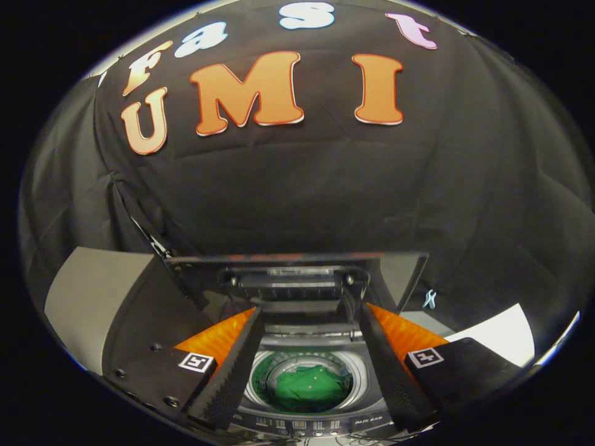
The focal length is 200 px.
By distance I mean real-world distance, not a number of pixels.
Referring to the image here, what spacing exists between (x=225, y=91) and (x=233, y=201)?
52.5 cm

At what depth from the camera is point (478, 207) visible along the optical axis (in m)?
0.665

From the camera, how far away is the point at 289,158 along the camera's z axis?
2.280 ft

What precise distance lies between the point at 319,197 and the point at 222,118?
51.9cm

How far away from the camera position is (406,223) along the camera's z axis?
0.791m

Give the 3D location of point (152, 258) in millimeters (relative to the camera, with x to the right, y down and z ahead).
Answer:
(-261, 70, 279)

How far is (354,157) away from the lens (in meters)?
0.670

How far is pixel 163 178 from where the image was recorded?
76.5 centimetres

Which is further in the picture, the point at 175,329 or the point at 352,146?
the point at 352,146

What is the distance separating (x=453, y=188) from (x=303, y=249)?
2.550 feet

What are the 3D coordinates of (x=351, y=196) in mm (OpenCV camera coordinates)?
(211, -122, 758)

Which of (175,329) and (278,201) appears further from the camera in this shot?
(278,201)

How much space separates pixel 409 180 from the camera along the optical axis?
2.248 feet

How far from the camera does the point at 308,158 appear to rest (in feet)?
2.270

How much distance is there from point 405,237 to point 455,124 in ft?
2.114

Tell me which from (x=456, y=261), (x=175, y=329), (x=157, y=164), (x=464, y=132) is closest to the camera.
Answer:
(x=175, y=329)

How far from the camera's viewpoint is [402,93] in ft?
1.602

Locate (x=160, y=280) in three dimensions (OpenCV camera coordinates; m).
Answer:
(-0.252, 0.117, 0.284)

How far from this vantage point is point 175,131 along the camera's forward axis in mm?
615

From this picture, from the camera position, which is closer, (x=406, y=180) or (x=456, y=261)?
(x=406, y=180)

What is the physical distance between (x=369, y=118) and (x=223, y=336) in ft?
2.466

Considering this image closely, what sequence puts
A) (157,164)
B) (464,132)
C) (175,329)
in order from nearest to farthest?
(175,329), (464,132), (157,164)

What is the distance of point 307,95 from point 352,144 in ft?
0.866
